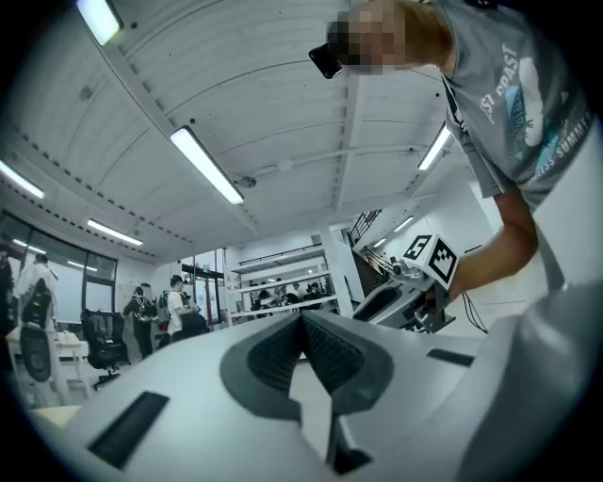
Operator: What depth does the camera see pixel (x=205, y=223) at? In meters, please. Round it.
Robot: 2.44 meters
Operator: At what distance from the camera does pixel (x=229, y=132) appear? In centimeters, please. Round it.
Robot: 126 centimeters
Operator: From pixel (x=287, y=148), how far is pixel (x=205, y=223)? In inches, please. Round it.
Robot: 80 inches
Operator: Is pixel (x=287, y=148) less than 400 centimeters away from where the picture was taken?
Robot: yep
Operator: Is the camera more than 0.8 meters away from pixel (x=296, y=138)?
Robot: yep
